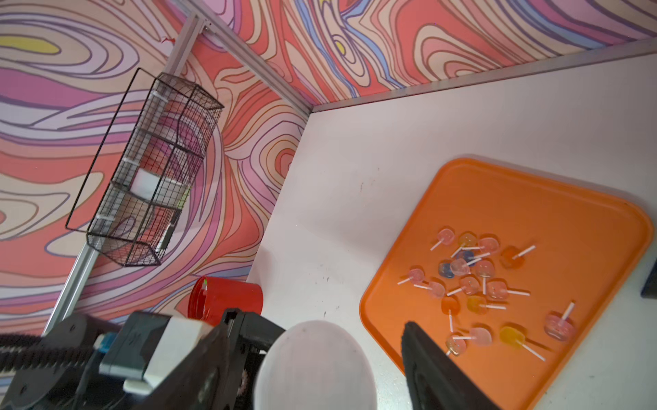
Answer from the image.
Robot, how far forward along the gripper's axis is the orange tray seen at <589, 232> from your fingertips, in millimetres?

161

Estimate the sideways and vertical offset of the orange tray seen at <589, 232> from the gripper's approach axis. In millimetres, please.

308 right, 56 down

